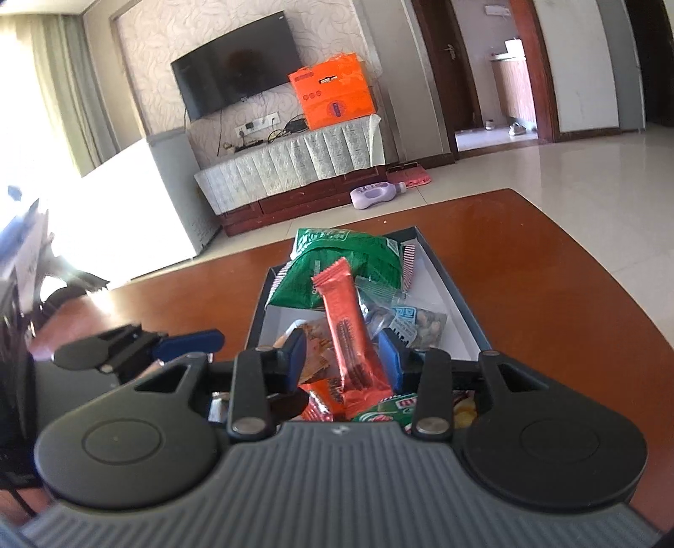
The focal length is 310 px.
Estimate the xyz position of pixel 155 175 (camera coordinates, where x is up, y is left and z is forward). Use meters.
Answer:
(0.539, 1.191, 1.666)

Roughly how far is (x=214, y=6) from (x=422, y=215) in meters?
2.47

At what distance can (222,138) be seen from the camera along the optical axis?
218.7 centimetres

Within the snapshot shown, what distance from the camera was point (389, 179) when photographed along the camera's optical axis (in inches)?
78.40

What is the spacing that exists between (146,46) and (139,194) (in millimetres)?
1383

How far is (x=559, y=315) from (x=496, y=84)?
3.75 m

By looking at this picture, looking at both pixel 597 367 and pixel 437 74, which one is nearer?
pixel 597 367

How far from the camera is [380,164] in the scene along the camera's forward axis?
71.19 inches

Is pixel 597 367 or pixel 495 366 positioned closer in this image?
pixel 495 366

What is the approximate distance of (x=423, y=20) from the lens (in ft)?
5.46

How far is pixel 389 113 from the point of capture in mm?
2026

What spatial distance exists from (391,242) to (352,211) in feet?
5.20

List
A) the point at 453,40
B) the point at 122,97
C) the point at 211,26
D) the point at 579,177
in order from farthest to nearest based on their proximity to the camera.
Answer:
the point at 453,40, the point at 122,97, the point at 211,26, the point at 579,177

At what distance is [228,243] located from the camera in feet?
6.79

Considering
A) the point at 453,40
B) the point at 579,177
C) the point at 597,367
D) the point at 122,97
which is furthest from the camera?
the point at 453,40

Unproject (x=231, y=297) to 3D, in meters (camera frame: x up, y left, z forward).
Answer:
(-0.052, 0.154, 0.406)

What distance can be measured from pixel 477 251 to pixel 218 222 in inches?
91.08

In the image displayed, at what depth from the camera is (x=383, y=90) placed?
194.2 centimetres

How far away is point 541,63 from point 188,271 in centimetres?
272.8

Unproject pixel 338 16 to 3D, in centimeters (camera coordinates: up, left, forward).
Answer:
(172.8, 3.4, 170.4)

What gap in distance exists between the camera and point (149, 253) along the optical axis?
197.5 centimetres

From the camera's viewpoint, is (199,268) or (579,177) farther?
(579,177)

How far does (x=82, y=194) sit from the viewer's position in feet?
5.59
